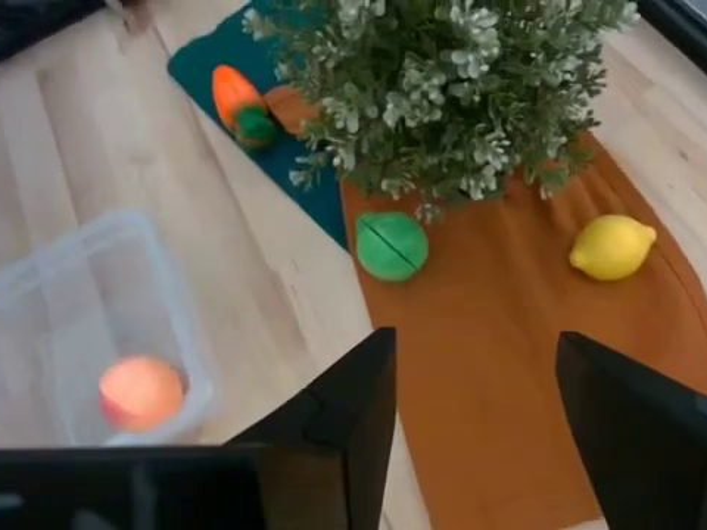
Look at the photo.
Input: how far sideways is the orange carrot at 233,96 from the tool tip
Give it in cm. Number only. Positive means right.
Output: -17.6
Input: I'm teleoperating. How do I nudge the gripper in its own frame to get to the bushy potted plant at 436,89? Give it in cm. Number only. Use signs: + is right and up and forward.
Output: [-0.5, 5.7, 12.3]
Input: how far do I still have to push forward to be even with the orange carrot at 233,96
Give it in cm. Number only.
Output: 34.1
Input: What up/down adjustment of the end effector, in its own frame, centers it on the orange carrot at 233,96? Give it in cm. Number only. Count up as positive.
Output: 5.2
